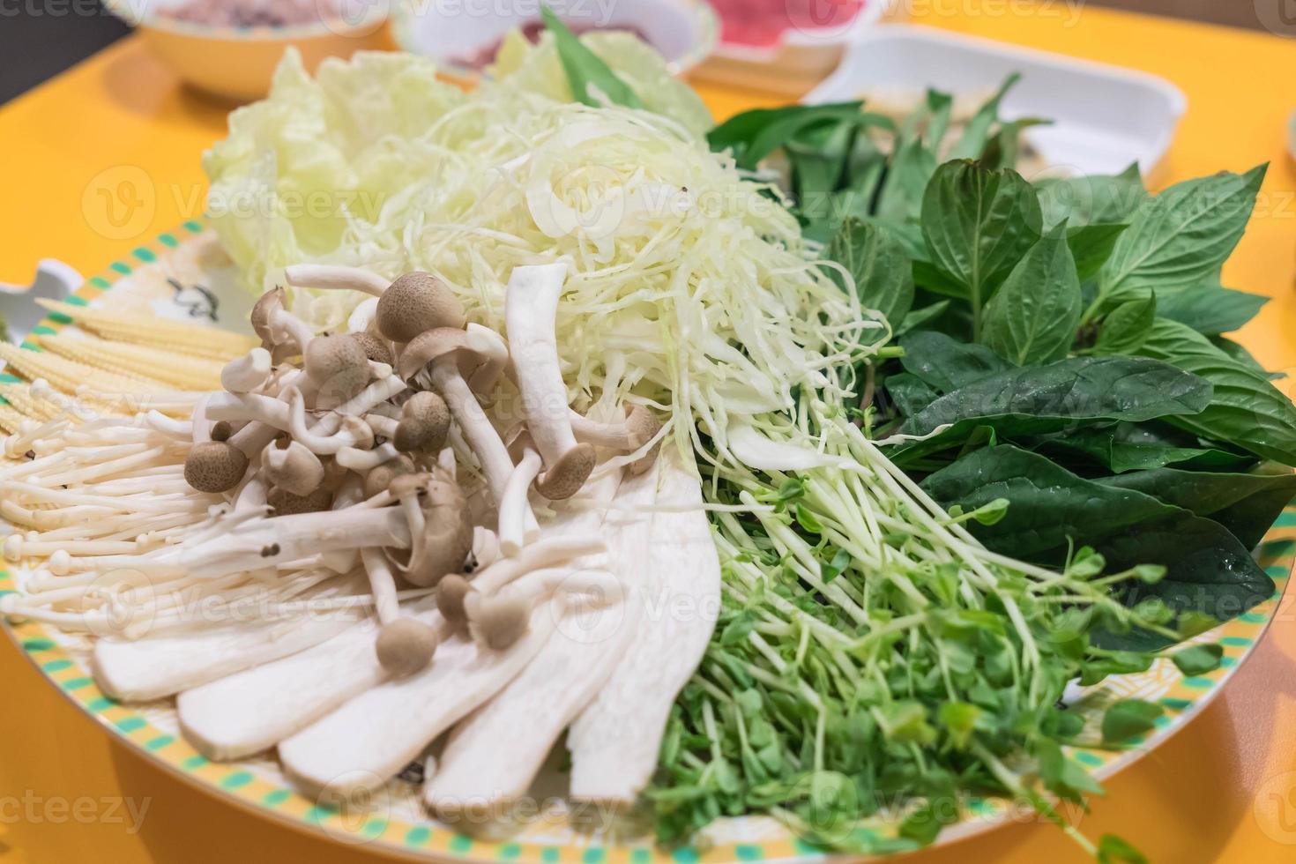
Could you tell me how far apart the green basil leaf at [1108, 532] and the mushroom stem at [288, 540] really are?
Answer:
18.4 cm
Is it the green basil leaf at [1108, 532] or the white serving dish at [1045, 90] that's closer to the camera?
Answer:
the green basil leaf
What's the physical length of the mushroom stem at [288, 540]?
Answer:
6.2 cm
